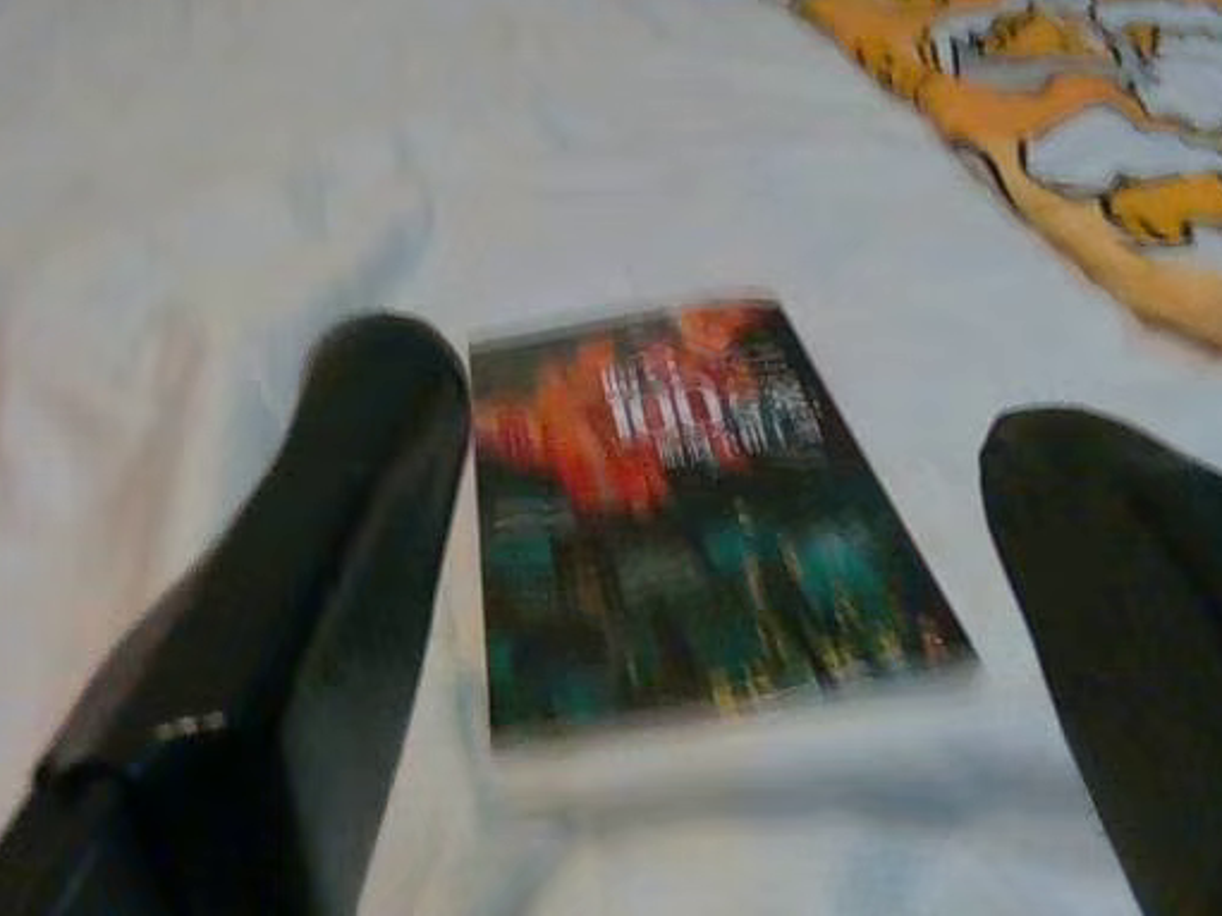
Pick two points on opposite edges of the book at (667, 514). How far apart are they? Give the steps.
Real span ≈ 13.7 cm
Edges: (482, 543), (879, 482)
Span in the image = sqrt((879 - 482)^2 + (543 - 482)^2) = 402 px
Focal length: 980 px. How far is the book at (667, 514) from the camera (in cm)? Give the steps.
Depth = focal length * real span / span in the image = 980 * 13.7 / 402 = 33.4 cm
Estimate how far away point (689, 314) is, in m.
0.432
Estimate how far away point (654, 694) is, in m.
0.274
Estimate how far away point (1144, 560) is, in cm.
7.4
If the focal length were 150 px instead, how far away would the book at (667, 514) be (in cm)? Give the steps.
Depth = focal length * real span / span in the image = 150 * 13.7 / 402 = 5.1 cm
